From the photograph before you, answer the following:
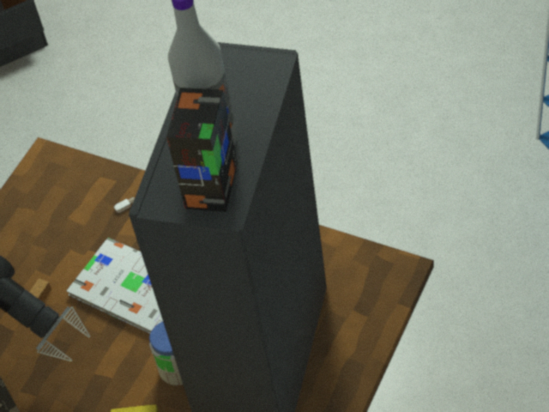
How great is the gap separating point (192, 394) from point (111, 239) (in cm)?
52.0

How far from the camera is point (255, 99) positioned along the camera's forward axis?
6.476 feet

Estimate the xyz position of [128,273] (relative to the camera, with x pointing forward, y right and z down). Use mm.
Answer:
(2614, -303, 140)

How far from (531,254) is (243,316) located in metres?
1.615

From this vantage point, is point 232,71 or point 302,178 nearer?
point 232,71

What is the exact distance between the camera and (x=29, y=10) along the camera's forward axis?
386.9 cm

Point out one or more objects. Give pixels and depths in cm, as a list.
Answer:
- book (118, 286): 259.7 cm

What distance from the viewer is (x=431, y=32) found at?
3987 millimetres

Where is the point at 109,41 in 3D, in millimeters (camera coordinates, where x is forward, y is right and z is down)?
(4109, -538, -535)

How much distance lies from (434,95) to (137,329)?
1.596 m

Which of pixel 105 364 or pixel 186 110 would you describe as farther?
pixel 105 364

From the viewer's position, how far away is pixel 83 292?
2597 mm

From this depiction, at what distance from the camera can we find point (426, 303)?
337.6 cm

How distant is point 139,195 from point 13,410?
73.1 centimetres

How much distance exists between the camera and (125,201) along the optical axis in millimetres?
2738

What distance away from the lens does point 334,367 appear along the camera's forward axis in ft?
8.031

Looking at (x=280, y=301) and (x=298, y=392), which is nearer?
(x=280, y=301)

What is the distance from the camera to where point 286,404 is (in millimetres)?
2304
